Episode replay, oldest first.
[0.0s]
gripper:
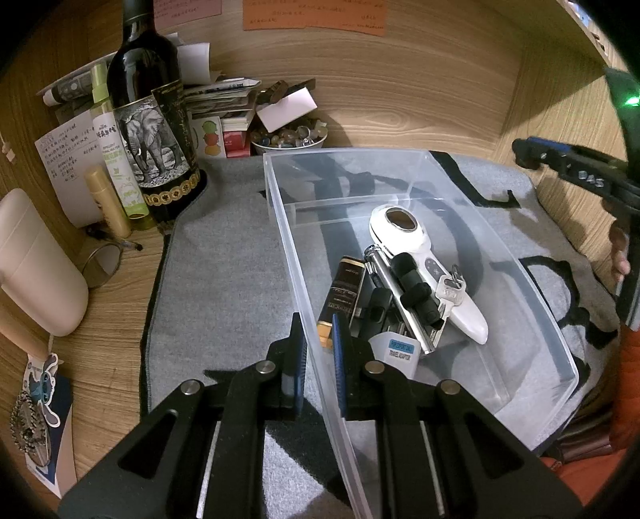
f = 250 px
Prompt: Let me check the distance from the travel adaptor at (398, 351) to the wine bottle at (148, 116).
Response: The distance is about 248 millimeters.

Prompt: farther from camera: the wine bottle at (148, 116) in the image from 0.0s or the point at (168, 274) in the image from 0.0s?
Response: The point at (168, 274) in the image from 0.0s, it's more distant.

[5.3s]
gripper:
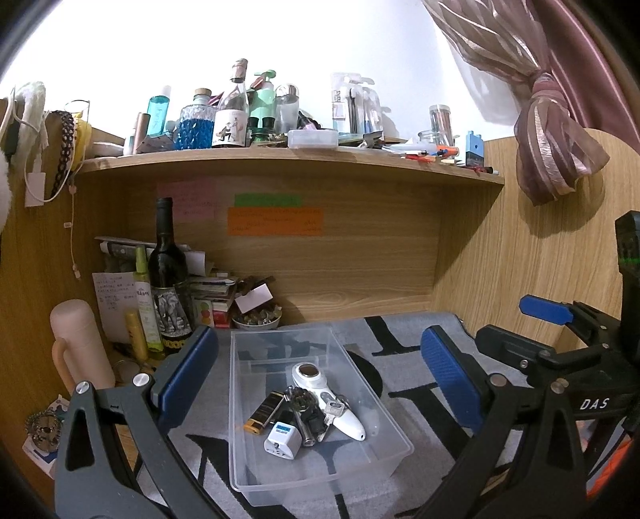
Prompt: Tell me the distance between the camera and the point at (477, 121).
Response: The point at (477, 121) sits about 449 millimeters away.

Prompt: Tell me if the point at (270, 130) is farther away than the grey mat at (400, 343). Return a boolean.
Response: False

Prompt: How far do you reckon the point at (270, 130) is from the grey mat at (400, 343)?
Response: Estimated: 470 millimeters.

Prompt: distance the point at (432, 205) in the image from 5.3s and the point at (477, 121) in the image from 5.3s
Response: Looks like 261 millimeters.

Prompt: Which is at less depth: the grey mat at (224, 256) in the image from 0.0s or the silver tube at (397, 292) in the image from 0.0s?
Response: The silver tube, I think.

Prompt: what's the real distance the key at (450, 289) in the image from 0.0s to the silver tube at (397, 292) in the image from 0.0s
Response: 46 millimeters or so.

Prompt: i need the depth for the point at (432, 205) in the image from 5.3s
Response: About 578 millimeters.

